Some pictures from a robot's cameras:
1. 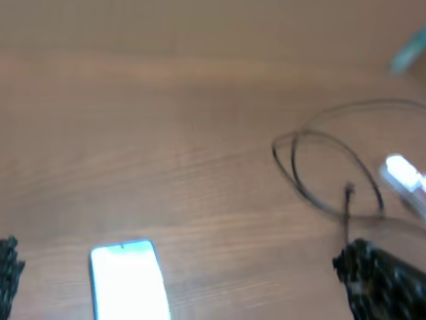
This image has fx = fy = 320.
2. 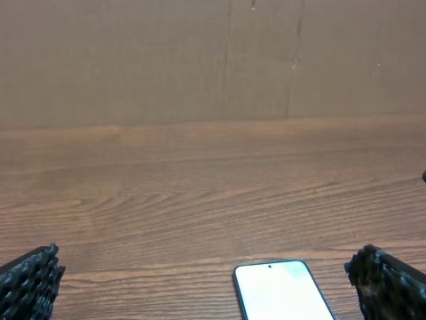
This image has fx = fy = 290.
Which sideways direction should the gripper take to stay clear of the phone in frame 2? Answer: left
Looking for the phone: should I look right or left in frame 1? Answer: left
